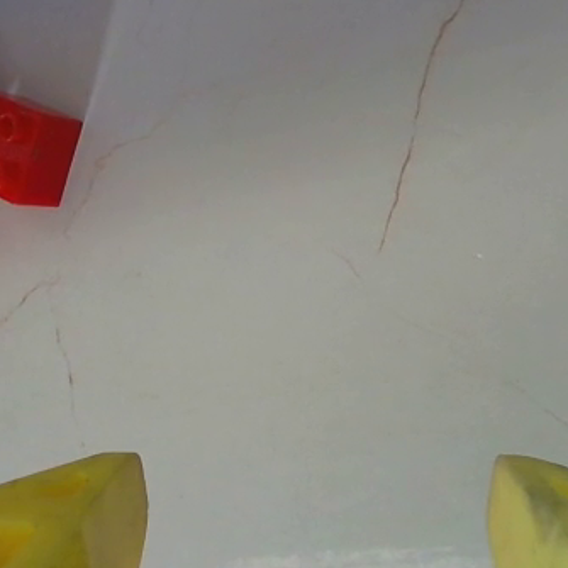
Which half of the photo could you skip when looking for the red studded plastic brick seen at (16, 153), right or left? right
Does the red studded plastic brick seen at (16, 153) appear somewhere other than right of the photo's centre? yes
